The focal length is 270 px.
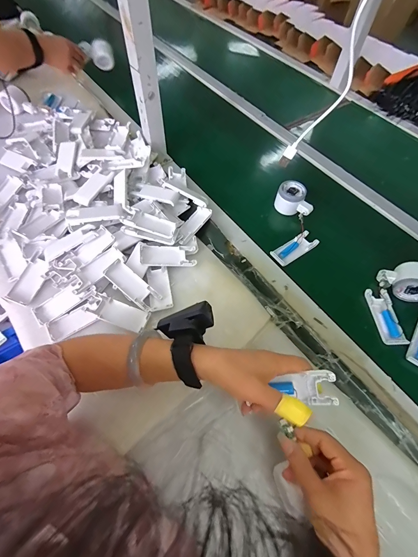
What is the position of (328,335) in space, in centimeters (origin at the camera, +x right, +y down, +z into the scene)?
(20.4, 9.7, 45.9)

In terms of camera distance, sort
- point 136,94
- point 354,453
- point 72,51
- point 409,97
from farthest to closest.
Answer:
point 409,97 > point 72,51 > point 136,94 > point 354,453

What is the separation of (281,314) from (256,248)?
0.15 metres

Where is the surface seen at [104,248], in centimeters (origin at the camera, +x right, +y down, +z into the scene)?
(-19.4, -5.5, 49.4)

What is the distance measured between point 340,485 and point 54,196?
2.164 feet

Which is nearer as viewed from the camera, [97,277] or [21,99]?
[97,277]

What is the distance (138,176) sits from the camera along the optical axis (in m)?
0.59

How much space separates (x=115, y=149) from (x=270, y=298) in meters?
0.49

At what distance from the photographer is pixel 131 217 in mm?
522

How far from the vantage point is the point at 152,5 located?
6.770 feet

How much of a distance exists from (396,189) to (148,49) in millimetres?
689

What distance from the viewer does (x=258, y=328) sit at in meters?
0.45

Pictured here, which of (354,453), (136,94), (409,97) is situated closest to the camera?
(354,453)

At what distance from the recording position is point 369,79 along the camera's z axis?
87.6 cm

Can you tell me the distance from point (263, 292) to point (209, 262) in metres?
0.12

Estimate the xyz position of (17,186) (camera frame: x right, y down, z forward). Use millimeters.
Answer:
(-417, -199, 582)

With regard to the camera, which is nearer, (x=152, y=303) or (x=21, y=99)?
(x=152, y=303)

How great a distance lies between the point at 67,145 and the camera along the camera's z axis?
0.62 metres

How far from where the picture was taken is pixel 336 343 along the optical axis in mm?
451

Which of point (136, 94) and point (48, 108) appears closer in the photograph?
point (136, 94)

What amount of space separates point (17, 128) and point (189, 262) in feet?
2.02

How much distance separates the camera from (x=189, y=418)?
393 millimetres

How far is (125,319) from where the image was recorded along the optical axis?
0.44 m
